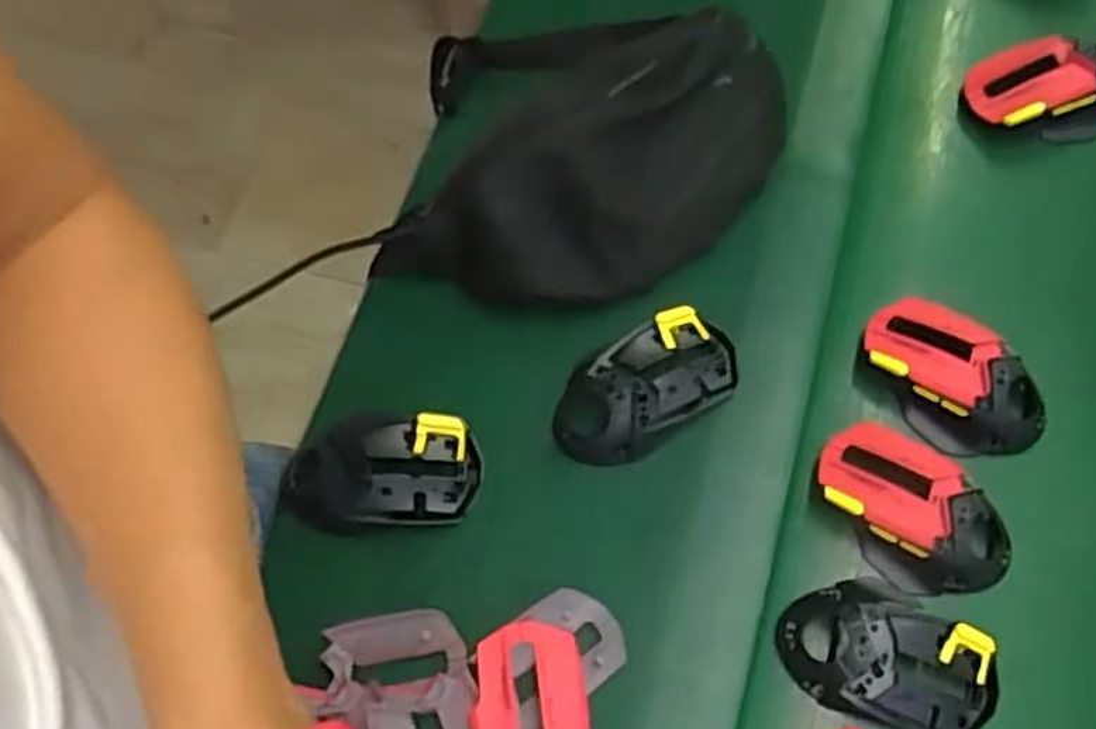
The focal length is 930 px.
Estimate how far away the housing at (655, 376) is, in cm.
57.3
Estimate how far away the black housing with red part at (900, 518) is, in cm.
54.2
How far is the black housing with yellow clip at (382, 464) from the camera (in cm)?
55.9
